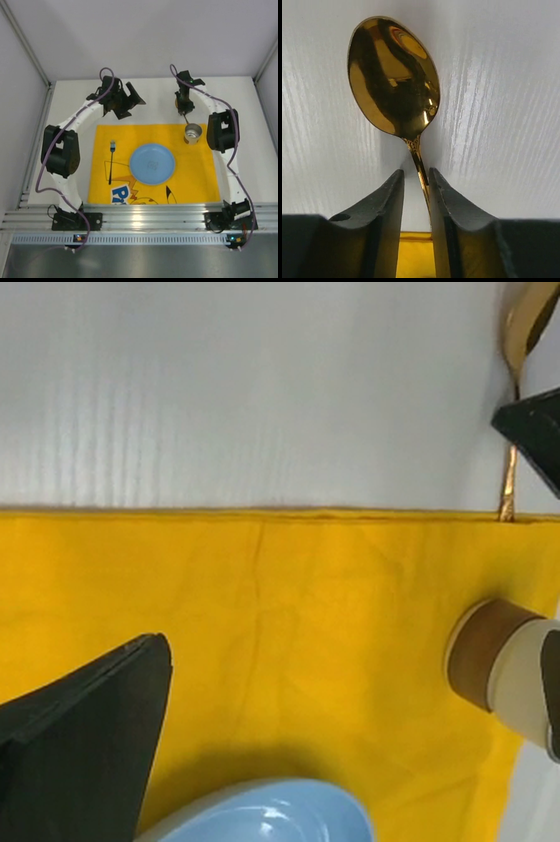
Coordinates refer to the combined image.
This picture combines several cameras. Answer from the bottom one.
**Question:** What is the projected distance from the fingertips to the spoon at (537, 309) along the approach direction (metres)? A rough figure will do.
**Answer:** roughly 0.24m

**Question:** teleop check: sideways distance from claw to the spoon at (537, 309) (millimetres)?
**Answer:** right by 96mm

